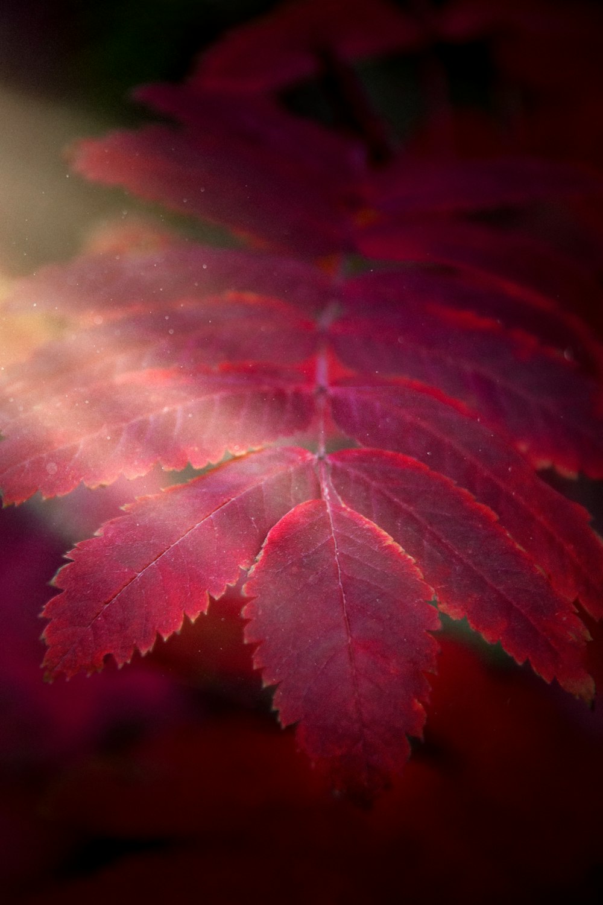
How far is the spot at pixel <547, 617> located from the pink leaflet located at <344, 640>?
Around 1.0 inches
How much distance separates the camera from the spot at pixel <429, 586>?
Around 3.5 inches
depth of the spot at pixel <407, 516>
Around 3.8 inches
